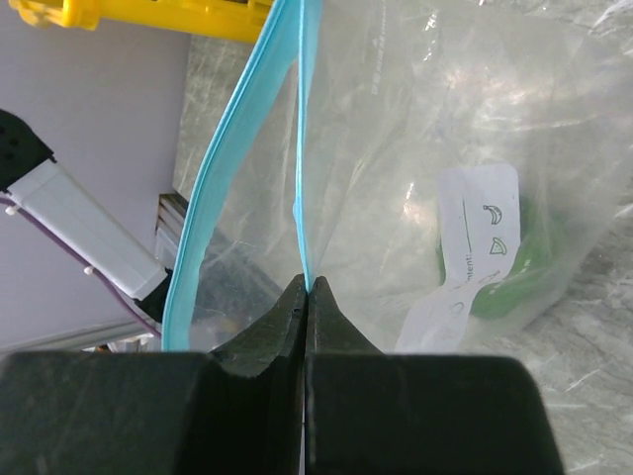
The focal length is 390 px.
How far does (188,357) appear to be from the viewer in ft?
0.112

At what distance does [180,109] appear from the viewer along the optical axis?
73.3 centimetres

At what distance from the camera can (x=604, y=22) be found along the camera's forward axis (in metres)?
0.258

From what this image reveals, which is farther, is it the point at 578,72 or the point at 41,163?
the point at 41,163

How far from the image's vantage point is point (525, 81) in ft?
0.969

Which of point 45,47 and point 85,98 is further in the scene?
point 85,98

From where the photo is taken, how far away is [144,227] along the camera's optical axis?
0.803 meters

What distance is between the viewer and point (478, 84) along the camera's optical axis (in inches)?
12.63

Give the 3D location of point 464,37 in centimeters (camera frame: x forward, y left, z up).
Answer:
(32.5, -11.9, 16.8)

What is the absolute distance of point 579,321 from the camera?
0.930 feet

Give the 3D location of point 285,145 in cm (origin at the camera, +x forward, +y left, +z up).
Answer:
(50.6, 5.0, 11.6)

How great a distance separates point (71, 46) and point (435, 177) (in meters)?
0.584

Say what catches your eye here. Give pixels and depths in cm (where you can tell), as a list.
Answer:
- teal-blue zipper (213, 168)
- green food (514, 278): 30.6 cm

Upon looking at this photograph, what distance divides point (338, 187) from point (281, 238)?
0.140 m

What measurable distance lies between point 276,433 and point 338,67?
0.400m

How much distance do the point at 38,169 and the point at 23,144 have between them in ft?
0.088

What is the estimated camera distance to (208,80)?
2.066 ft
